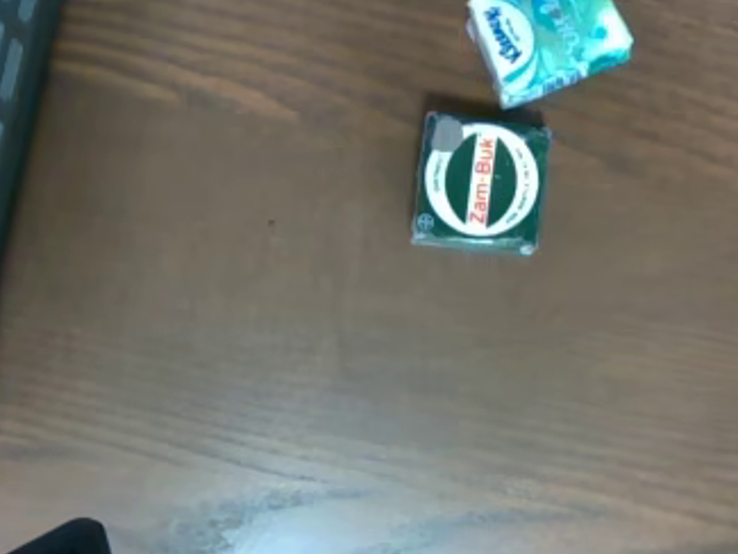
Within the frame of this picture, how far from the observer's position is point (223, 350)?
380mm

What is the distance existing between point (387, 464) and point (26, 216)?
218 millimetres

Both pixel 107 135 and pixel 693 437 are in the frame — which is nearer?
pixel 693 437

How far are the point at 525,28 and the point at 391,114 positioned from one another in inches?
3.19

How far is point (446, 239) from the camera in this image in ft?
1.18

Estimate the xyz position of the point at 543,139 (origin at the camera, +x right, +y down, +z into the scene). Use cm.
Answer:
(8.8, -6.8, 36.1)

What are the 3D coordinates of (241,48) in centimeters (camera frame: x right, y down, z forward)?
(-6.4, -11.7, 39.6)

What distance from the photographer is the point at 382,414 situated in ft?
1.23

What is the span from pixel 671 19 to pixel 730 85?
0.05 m

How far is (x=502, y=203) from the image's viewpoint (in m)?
0.36

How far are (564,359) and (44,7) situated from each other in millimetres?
302

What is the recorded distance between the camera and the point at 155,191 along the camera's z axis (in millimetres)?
390

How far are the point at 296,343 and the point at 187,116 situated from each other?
5.06 inches

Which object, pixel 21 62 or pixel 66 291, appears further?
pixel 66 291

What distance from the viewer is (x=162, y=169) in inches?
15.39

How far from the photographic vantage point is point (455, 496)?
368mm

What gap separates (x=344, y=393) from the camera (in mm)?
376

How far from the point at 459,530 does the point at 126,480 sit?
167 mm

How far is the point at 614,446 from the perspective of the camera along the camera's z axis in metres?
0.37

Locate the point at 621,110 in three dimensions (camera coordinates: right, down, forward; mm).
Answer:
(136, -90, 385)
